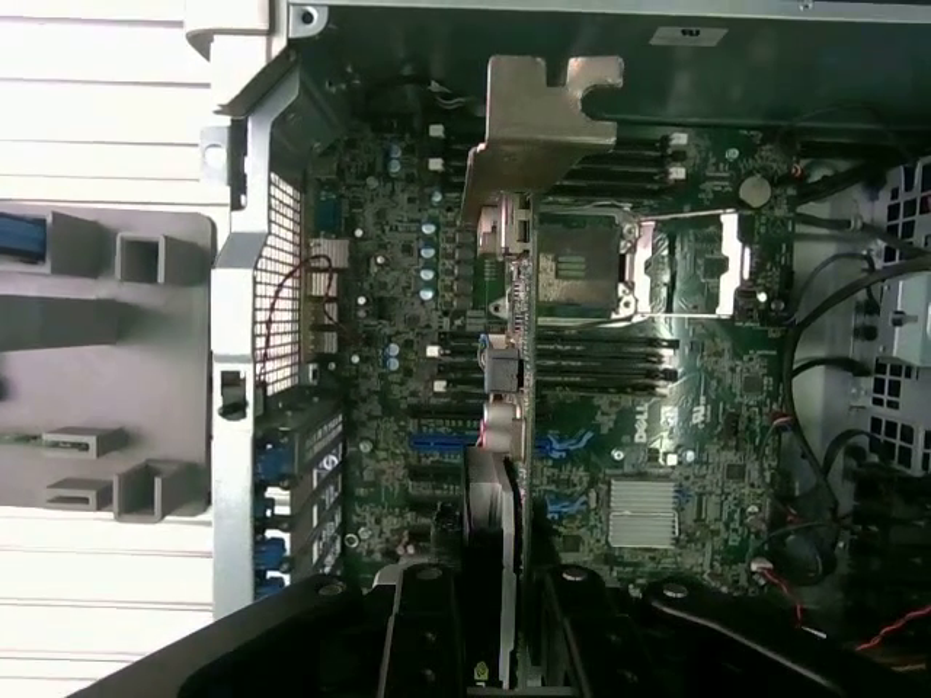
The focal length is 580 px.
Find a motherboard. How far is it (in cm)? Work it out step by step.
Pixel: (658, 277)
Edges: (319, 352), (777, 361)
Size in the image = √((777 - 319)² + (361 - 352)²) = 458 px
True size ≈ 29.2 cm
Distance from the camera = focal length · true size / size in the image = 580 · 29.2 / 458 = 37.0 cm
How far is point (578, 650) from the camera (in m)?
0.081
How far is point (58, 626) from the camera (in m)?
0.405
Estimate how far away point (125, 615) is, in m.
0.405
